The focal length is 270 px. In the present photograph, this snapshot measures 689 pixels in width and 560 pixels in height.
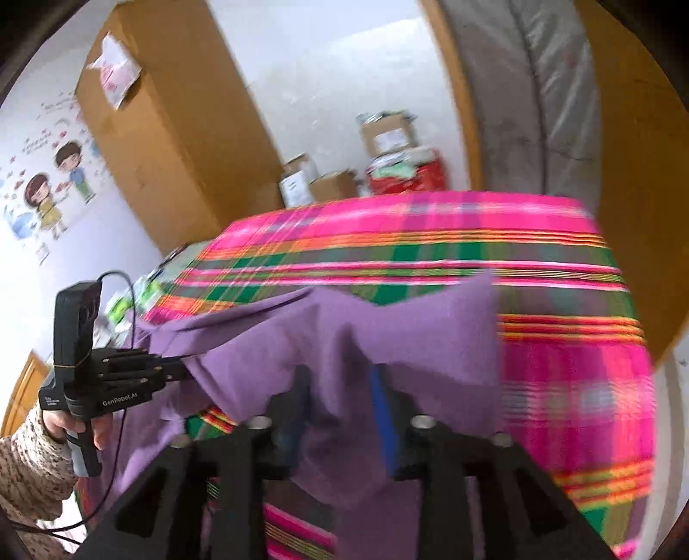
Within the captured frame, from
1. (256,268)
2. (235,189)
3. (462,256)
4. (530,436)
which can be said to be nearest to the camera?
(530,436)

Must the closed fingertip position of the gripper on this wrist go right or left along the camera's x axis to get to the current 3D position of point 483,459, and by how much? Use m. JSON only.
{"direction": "right", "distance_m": 0.042}

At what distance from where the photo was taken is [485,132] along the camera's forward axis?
981mm

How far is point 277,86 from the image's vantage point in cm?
96.0

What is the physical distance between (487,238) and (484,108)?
3.863 ft

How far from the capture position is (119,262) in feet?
3.950

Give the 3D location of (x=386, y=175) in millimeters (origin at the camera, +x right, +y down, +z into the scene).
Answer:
(171, -470, 917)

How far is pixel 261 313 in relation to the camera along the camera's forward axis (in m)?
0.290

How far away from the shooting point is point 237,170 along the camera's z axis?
3.443 ft

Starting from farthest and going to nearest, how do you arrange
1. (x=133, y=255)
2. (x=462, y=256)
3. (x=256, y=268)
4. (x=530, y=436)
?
(x=133, y=255) → (x=256, y=268) → (x=462, y=256) → (x=530, y=436)

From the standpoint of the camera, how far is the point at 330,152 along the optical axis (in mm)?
1179

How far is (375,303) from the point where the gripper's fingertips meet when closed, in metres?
0.136

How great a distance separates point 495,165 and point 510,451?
4.864 feet

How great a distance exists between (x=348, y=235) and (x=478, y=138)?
0.960m

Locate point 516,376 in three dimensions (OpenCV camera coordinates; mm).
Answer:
(128, 56, 154)

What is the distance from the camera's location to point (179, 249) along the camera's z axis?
3.693ft

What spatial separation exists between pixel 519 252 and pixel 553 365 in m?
0.138

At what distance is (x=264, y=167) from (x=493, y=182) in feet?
4.018

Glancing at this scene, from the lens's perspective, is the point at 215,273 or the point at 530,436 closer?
the point at 530,436

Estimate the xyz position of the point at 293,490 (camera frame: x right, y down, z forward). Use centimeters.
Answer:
(-3.4, 13.6, 15.0)

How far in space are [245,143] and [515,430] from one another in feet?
4.508

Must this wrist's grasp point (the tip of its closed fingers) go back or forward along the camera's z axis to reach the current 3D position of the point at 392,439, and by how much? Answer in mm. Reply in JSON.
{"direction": "back", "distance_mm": 54}

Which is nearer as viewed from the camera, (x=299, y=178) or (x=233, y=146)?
(x=233, y=146)

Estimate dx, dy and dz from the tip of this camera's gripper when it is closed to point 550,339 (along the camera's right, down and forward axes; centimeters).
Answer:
(16.7, -0.4, 3.0)

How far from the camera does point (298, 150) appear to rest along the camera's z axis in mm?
1224

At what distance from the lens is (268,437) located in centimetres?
7.3

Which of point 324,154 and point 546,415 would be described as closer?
point 546,415
